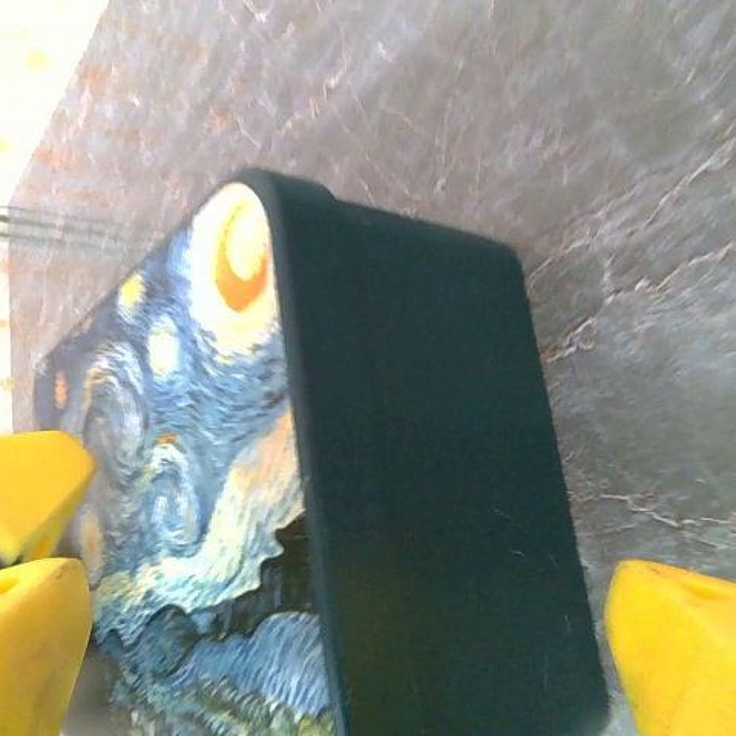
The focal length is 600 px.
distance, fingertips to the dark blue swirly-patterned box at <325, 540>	0.4 inches
